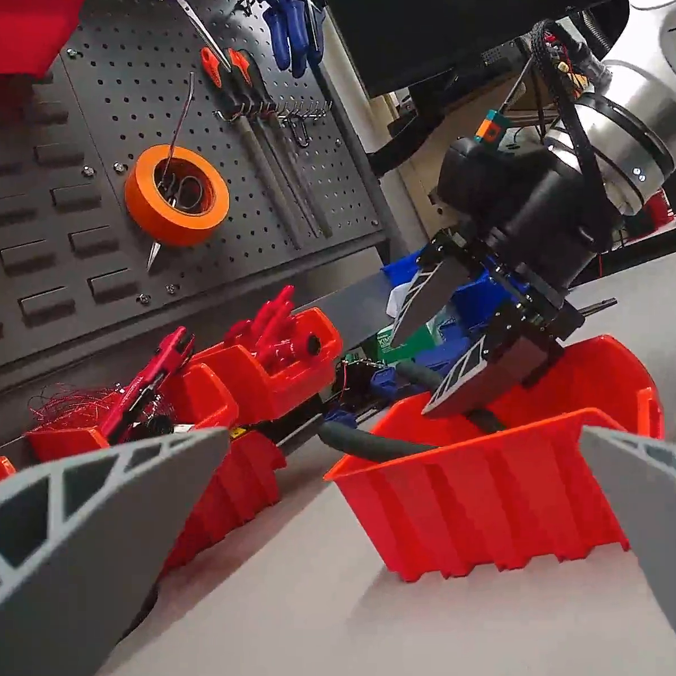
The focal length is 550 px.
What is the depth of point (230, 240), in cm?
69.7
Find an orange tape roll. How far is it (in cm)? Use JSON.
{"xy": [179, 225], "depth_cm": 57.9}
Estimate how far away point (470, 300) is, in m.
0.849
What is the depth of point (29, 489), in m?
0.072
